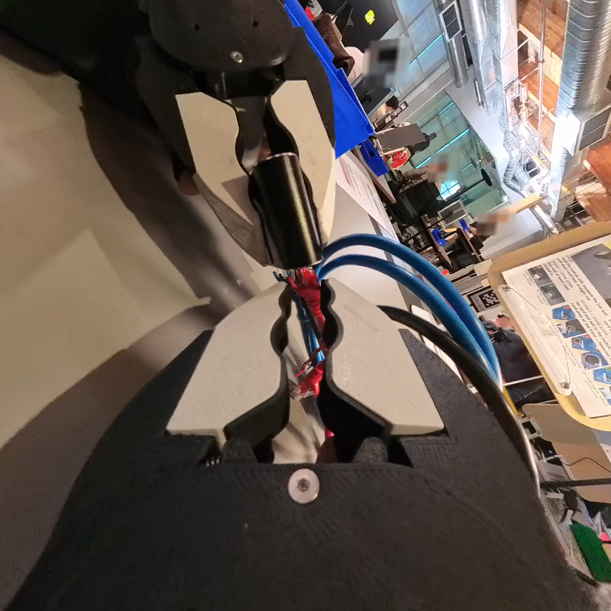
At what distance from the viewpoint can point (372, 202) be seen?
69.3 centimetres

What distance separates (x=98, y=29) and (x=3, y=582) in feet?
0.84

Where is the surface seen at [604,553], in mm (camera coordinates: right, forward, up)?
(1565, 1384, -1290)

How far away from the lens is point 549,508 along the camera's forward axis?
132.8 centimetres

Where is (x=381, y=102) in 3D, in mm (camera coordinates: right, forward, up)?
(536, 1843, 1433)

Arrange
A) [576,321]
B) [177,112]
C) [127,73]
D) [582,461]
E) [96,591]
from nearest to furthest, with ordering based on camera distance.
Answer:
[96,591] < [177,112] < [127,73] < [576,321] < [582,461]

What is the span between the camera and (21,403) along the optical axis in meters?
0.10

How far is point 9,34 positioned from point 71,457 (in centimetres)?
23.0

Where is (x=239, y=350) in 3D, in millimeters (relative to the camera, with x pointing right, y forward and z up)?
(-21, 87, -14)

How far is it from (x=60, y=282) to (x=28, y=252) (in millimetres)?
17

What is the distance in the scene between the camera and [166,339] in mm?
143

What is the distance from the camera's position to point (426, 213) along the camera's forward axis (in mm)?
3741

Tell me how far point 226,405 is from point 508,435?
89 millimetres

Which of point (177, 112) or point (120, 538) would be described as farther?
point (177, 112)

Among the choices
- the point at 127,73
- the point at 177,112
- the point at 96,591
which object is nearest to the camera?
the point at 96,591

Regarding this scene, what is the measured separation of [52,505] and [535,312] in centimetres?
66.4

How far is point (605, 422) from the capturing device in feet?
1.36

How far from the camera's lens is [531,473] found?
0.08 metres

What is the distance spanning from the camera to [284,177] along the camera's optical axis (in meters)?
0.12

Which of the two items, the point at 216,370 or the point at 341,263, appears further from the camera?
the point at 341,263

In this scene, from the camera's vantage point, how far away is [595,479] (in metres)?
1.13

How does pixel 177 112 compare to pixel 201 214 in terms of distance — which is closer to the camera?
pixel 177 112

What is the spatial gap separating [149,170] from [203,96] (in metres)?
0.08
